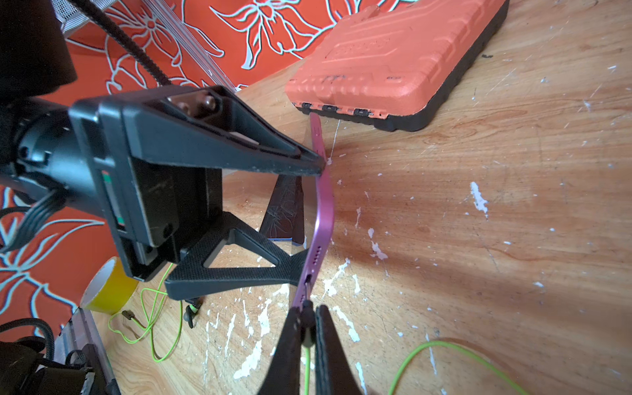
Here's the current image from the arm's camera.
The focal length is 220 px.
Pick the farther one: the point at (243, 113) or the point at (244, 296).
(A) the point at (243, 113)
(B) the point at (244, 296)
=> B
What is the distance between the camera and the point at (269, 210)?
(A) 14.7 cm
(B) 31.9 cm
(C) 69.1 cm
=> B
The point at (257, 31) nearer to the lens than the point at (402, 261)?
(A) No
(B) Yes
=> A
